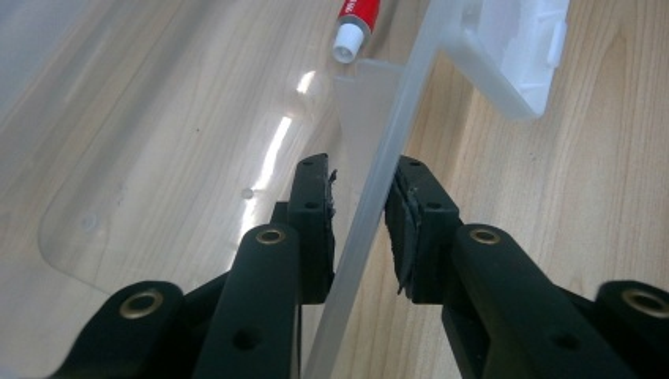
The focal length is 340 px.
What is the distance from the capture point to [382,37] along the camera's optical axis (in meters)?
0.207

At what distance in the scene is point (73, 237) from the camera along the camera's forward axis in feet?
0.601

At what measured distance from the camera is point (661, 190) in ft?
0.527

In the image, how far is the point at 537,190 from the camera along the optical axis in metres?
0.167

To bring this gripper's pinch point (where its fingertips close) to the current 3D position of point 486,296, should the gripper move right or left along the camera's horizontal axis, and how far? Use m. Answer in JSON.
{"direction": "right", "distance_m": 0.017}

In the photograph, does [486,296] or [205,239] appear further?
[205,239]

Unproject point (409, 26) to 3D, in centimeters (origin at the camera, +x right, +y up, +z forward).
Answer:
(4.5, 10.0, 20.7)

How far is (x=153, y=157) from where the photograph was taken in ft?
0.638

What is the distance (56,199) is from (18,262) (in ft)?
0.121

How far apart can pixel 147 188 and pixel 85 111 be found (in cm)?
7.3

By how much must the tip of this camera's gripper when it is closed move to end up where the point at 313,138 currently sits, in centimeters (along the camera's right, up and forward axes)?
(-2.2, 3.0, 7.7)

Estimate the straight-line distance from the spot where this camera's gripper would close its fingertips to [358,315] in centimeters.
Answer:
7.1

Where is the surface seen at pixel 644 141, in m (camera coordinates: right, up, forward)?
(0.154, 0.024, 0.169)

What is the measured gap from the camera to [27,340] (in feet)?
0.551

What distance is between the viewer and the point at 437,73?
0.194 metres

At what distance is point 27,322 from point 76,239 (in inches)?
1.75

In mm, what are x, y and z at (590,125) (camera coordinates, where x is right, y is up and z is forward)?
(132, 33, 175)

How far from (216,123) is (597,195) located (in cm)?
20.1

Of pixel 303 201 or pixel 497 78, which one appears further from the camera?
pixel 497 78

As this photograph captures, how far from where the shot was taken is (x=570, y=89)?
183 mm

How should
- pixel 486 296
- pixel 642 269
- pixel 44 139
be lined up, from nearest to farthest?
pixel 486 296
pixel 642 269
pixel 44 139

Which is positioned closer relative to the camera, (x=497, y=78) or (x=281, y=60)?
(x=497, y=78)

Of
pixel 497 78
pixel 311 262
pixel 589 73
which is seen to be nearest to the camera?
pixel 311 262

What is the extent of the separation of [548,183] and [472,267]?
0.128 metres

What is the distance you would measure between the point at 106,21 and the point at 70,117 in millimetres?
76

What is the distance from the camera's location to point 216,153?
0.191 metres

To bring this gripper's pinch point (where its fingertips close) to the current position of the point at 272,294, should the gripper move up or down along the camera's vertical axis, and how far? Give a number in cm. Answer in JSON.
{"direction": "down", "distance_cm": 1.6}
